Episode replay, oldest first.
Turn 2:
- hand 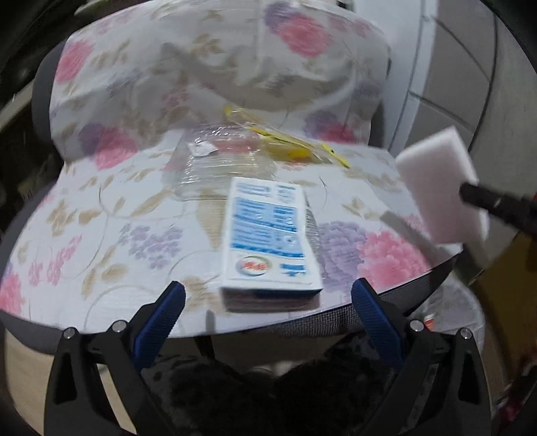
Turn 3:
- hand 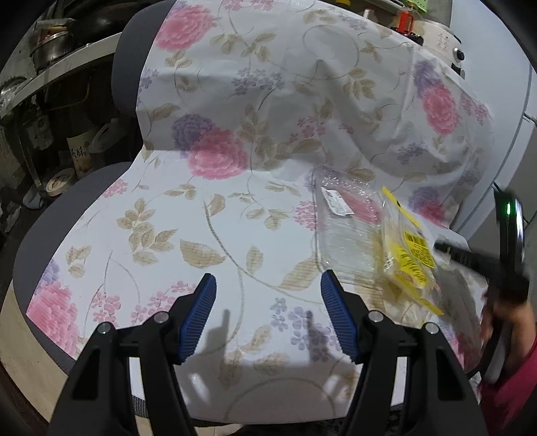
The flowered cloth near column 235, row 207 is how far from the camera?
0.266 metres
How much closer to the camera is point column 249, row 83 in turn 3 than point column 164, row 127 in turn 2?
0.083 metres
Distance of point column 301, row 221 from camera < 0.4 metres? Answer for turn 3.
yes
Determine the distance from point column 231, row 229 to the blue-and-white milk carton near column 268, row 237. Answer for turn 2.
0.027 metres
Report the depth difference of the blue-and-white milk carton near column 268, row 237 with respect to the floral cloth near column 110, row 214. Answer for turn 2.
-0.047 metres
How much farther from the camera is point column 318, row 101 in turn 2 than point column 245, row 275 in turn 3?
0.179 metres
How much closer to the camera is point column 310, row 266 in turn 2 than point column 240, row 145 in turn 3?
0.189 metres
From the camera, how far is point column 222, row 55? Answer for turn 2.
0.270 metres
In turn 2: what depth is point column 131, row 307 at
0.131 metres
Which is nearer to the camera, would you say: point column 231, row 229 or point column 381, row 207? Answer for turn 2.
point column 231, row 229
